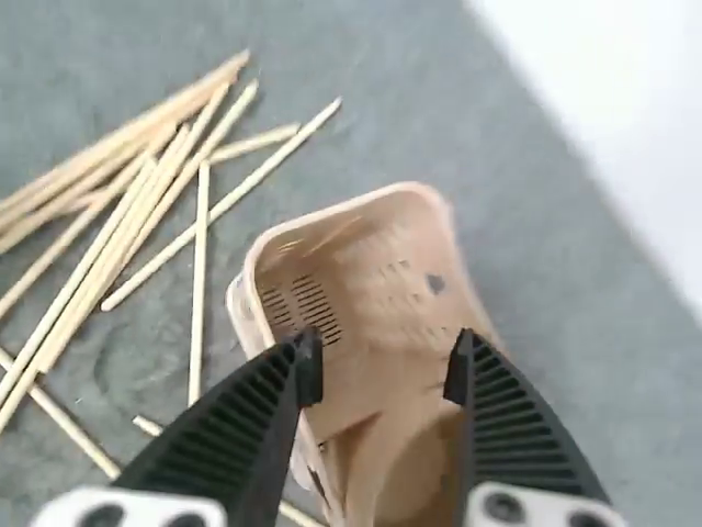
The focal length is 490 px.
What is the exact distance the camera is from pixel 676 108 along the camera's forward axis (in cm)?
32.7

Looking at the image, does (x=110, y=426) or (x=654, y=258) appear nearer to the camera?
(x=110, y=426)

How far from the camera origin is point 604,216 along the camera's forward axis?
39.7cm

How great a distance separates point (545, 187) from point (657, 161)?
78 mm

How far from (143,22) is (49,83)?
0.218 feet

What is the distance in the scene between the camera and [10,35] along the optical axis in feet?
0.916

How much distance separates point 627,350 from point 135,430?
355 mm

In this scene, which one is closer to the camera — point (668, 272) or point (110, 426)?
point (110, 426)

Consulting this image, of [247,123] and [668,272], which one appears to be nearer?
[247,123]

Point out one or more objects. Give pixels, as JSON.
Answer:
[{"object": "basket", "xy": [363, 275]}]

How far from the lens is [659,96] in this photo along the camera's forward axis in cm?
33.0

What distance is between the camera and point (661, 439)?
1.291 ft

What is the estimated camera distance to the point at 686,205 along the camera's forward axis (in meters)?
0.367

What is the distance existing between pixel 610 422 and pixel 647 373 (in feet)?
0.173

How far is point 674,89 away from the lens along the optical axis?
0.321 metres

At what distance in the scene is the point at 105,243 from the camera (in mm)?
275

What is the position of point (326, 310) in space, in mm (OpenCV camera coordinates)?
(-22, 28, 300)

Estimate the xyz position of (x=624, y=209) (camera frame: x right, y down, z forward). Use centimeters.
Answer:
(21.4, -4.5, 40.5)
